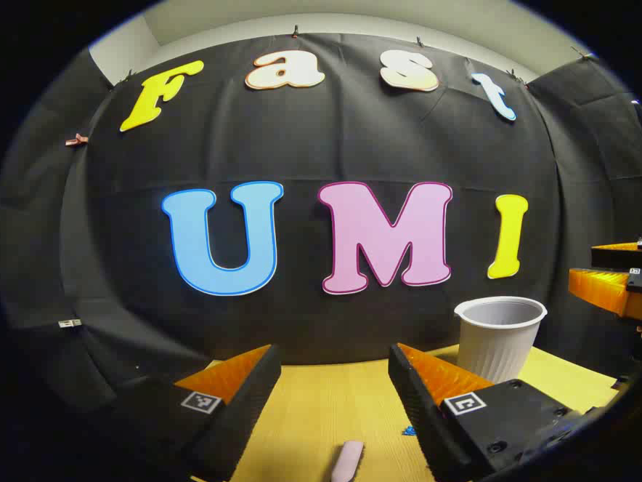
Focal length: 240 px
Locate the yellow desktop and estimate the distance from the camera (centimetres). x=317, y=406, 42.9 cm
